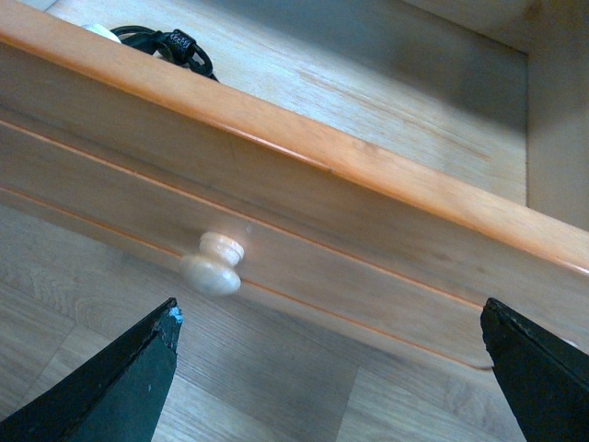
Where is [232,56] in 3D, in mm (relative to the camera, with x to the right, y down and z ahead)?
(-42, -113, 245)

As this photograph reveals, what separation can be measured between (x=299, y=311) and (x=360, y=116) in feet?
0.452

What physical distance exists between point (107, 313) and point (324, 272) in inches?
16.25

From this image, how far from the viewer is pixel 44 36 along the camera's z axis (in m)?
0.085

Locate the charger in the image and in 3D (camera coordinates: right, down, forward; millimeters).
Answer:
(160, 42), at (-79, -107, 213)

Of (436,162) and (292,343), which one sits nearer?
(436,162)

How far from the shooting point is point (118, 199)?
14.0 centimetres

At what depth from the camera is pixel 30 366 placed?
42.0 cm

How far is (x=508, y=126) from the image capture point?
10.65 inches

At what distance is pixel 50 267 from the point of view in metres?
0.465

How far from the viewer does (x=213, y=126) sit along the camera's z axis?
8.6 cm

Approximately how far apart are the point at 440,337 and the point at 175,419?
36.8 cm

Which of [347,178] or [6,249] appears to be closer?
[347,178]

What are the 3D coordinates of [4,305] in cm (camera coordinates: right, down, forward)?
(-35.2, 9.7, 44.0)

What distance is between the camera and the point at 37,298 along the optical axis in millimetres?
449

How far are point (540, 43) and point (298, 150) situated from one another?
0.325m

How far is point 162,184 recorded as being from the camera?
0.390 ft

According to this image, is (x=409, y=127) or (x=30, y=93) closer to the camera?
(x=30, y=93)
